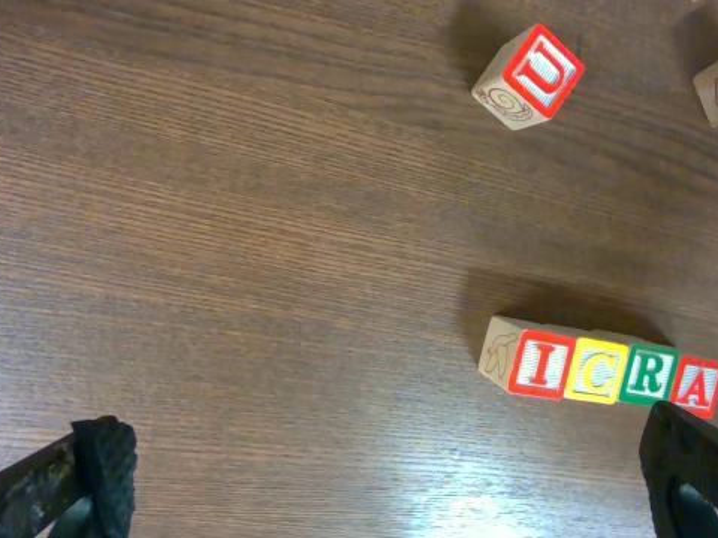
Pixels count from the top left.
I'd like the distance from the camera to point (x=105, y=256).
20.8 centimetres
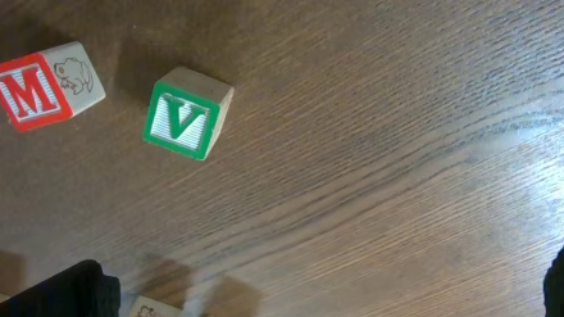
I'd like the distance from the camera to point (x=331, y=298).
26.2 centimetres
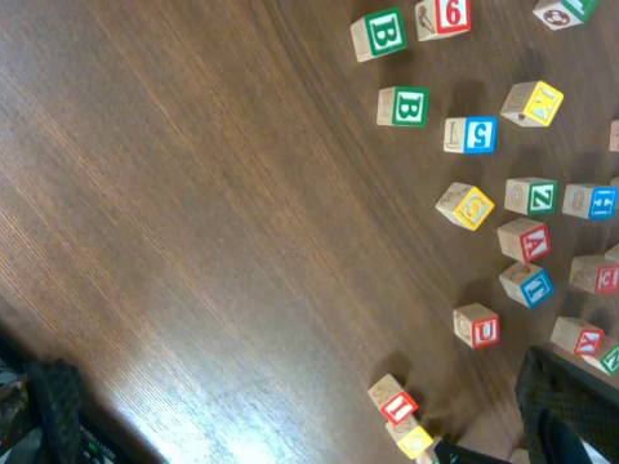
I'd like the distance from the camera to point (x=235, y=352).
38.8 centimetres
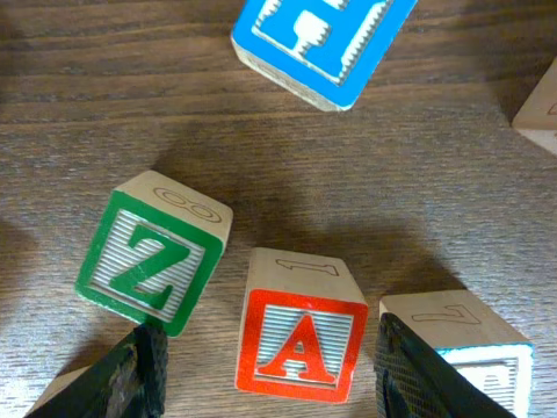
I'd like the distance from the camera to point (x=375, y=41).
8.1 centimetres
